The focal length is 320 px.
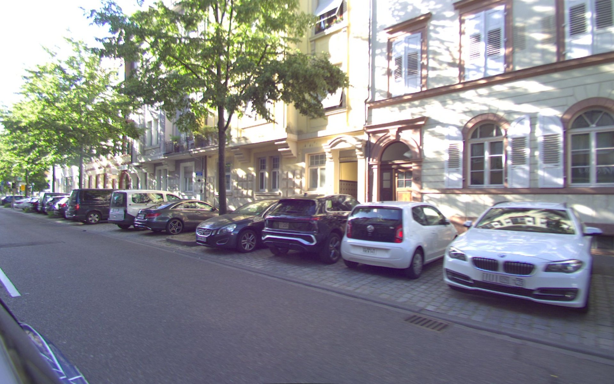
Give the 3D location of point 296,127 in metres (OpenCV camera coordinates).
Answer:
(-0.26, -3.09, 15.99)

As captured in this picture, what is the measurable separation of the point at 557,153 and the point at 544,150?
1.02 ft

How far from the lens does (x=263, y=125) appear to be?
1648 cm

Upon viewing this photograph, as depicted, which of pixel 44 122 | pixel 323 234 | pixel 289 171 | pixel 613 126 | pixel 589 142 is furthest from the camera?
pixel 44 122

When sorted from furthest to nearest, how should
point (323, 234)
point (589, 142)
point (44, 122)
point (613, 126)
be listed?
point (44, 122) → point (589, 142) → point (613, 126) → point (323, 234)

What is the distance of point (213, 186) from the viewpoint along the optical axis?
821 inches

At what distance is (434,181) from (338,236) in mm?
6309

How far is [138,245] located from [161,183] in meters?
17.0

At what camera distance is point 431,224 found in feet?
21.6

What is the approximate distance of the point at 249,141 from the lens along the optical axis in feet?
55.7

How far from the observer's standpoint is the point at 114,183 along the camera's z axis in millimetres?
33482

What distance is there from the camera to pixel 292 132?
15737mm

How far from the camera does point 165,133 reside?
24.0m

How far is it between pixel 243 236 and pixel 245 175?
1035 cm

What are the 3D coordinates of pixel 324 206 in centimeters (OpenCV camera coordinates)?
(49, 34, 727)

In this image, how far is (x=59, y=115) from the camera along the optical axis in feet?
78.0

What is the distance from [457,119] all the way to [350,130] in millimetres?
4259

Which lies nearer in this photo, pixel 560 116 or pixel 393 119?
pixel 560 116

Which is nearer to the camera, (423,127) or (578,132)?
(578,132)

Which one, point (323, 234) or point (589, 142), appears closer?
point (323, 234)

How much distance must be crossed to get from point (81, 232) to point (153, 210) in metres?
4.15

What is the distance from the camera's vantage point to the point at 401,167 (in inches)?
493

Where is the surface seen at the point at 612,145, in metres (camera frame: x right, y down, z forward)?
(8.72, -1.23, 8.97)
